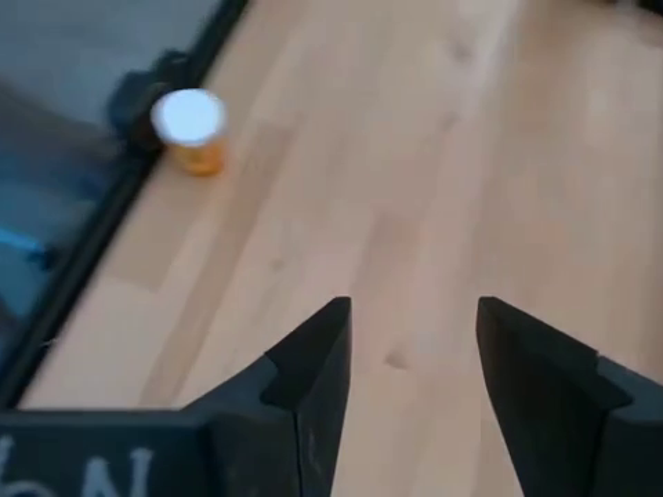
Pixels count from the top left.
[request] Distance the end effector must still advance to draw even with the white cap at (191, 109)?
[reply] Approx. 9.9 inches.
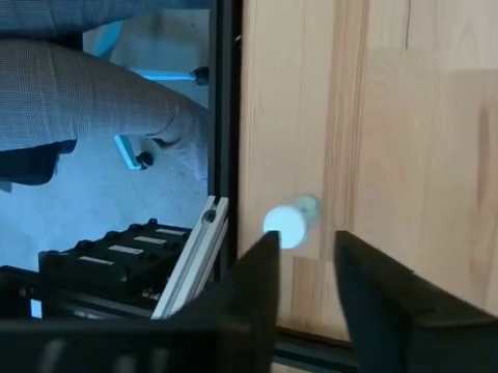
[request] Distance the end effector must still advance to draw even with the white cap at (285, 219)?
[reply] Approx. 3.4 inches.
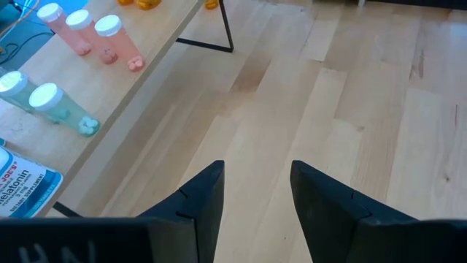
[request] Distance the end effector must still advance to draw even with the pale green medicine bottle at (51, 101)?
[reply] Approx. 4.2 inches.
